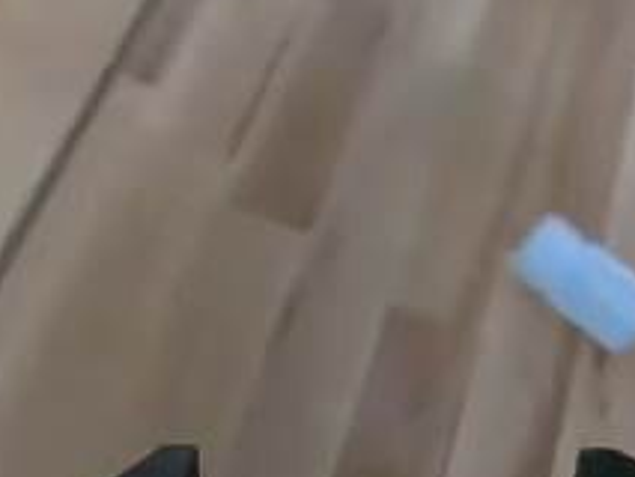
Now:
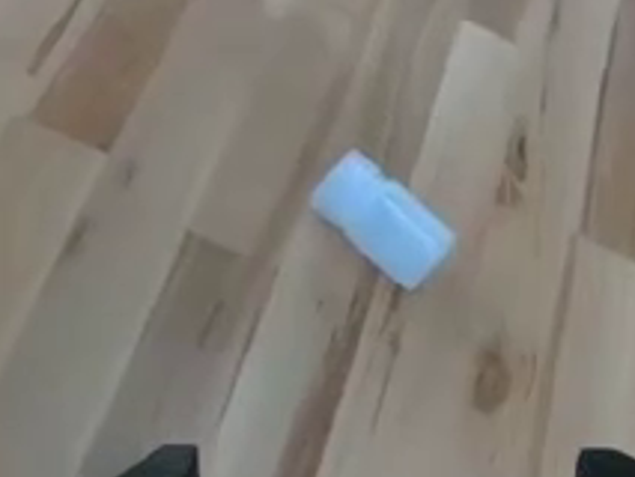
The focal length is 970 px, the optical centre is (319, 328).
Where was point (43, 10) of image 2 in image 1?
[234, 96]
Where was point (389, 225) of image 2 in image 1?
[589, 285]
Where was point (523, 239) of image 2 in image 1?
out of view
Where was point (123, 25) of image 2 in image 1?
[311, 103]
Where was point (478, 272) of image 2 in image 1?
out of view
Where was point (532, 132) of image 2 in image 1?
out of view
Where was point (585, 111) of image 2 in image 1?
out of view
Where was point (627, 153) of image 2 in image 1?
out of view
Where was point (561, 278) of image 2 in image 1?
out of view
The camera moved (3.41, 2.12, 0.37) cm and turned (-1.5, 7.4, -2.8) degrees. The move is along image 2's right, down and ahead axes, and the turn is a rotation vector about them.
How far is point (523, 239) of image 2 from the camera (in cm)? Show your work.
In image 1: out of view, so can't triangulate
Estimated depth ≈ 48.0 cm
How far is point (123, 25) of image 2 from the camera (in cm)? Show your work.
In image 1: (311, 103)
Lens distortion: small
Corrected for the turn = (311, 103) rotated by (1.5, -7.4, 2.8) degrees = (196, 71)
Disparity in x = 196 - 123 = 73 px
Pixels from centre = 196 - 319 = -123 px
Depth = (focal length * move right - pixels from centre * move ahead) / disparity = (970 * 3.41 - (-123) * 0.37) / 73 = (3307.7 - (-45.51)) / 73 = 3353.21 / 73 = 45.9 cm
